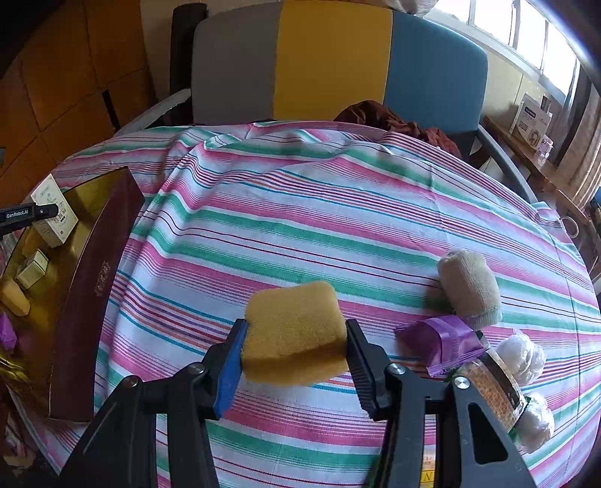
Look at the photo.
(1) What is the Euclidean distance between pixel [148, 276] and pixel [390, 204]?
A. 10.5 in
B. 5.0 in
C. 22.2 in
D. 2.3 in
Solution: A. 10.5 in
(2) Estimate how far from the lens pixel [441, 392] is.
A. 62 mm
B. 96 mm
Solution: A. 62 mm
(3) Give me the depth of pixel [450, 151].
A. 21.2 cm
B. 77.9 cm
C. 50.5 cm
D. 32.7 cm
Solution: C. 50.5 cm
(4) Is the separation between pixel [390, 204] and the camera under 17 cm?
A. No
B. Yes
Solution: A. No
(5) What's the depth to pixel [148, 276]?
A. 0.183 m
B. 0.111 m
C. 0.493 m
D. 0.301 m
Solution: A. 0.183 m
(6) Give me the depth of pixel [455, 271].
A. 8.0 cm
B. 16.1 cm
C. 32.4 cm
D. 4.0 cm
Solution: B. 16.1 cm
